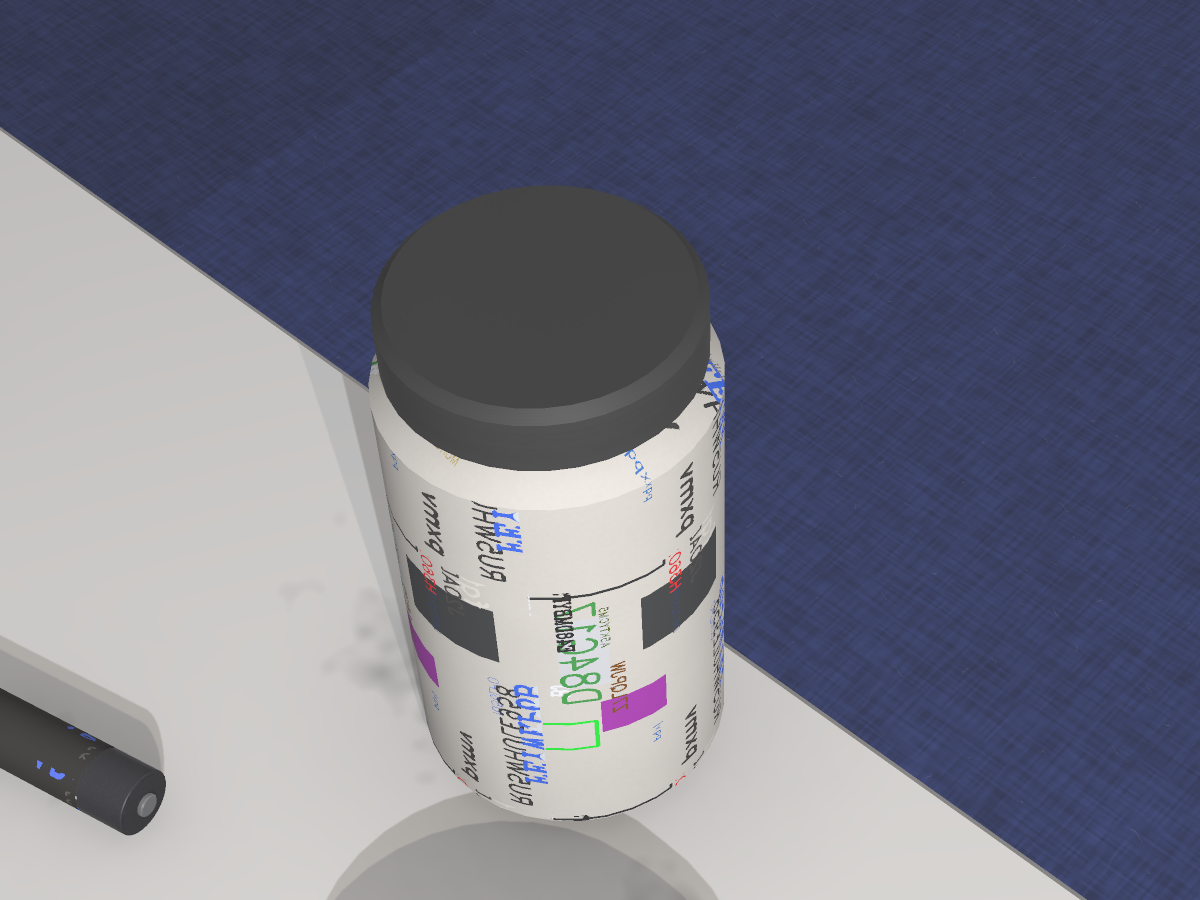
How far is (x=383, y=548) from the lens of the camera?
1.598ft

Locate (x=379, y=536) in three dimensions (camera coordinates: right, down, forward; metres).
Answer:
(-0.050, 0.019, 0.490)

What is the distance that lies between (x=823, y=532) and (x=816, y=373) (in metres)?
0.162

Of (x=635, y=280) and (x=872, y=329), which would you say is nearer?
(x=635, y=280)

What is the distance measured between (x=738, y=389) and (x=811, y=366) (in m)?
0.063

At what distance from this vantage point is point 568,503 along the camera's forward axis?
359mm

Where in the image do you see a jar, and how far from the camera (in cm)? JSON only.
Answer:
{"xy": [556, 494], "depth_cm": 35.9}

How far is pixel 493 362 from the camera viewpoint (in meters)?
0.354

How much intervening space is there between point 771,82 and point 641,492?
64.60 inches

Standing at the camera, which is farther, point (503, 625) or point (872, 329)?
point (872, 329)

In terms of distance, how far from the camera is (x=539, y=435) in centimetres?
34.9

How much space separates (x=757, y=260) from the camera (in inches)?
71.23

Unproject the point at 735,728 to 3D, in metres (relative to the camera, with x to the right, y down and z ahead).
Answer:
(0.028, 0.058, 0.451)

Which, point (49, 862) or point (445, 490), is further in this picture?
point (49, 862)

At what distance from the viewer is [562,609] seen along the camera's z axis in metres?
0.379

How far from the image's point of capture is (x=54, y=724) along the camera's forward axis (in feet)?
1.453

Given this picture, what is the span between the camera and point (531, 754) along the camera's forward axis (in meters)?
0.415
